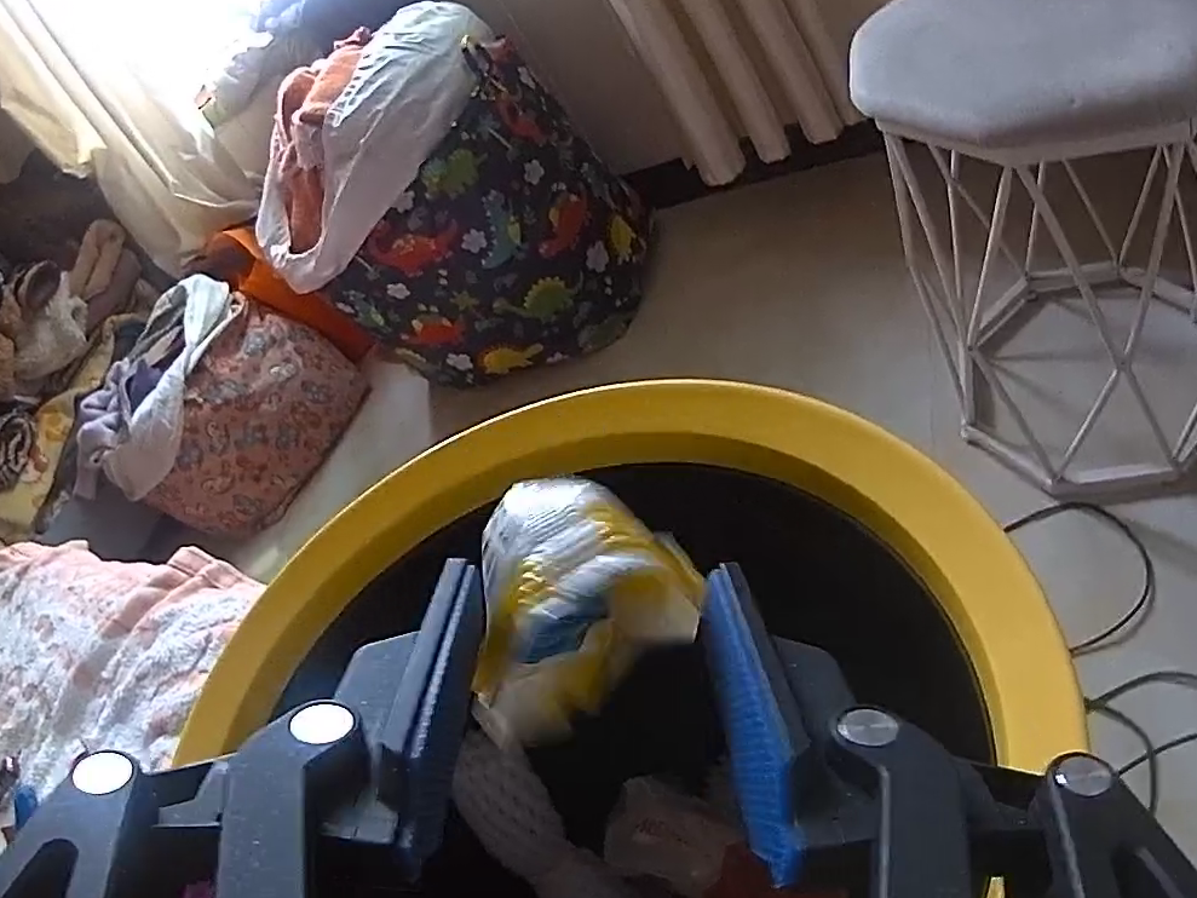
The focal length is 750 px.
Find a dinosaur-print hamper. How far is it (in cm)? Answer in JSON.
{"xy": [511, 259], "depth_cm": 110.1}
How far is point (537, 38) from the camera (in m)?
1.193
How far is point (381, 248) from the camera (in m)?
1.063
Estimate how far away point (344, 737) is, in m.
0.073
